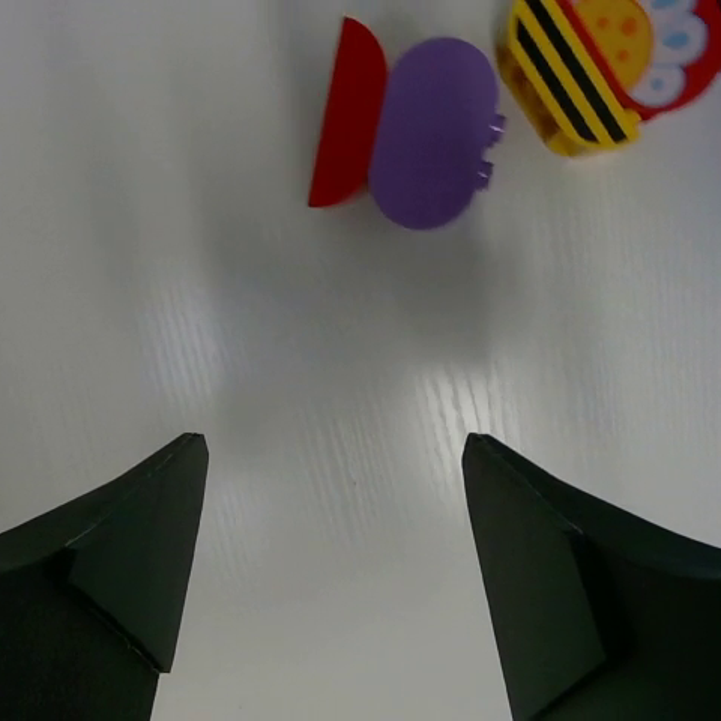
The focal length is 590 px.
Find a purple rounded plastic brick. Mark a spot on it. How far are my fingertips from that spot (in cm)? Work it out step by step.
Where the fingertips would meet: pixel (331, 453), depth ~ 14.9 cm
Purple rounded plastic brick: pixel (440, 120), depth ~ 19.9 cm
Ahead = object depth - fingertip depth = 19.9 - 14.9 = 5.0 cm
Right of the fingertips ~ 3.6 cm
Down from the fingertips ~ -10.5 cm
Total distance = sqrt(ahead**2 + right**2 + down**2) = sqrt(5.0**2 + 3.6**2 + (-10.5)**2) = 12.2 cm
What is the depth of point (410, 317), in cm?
24.5
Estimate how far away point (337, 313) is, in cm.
24.9
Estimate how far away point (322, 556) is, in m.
0.277
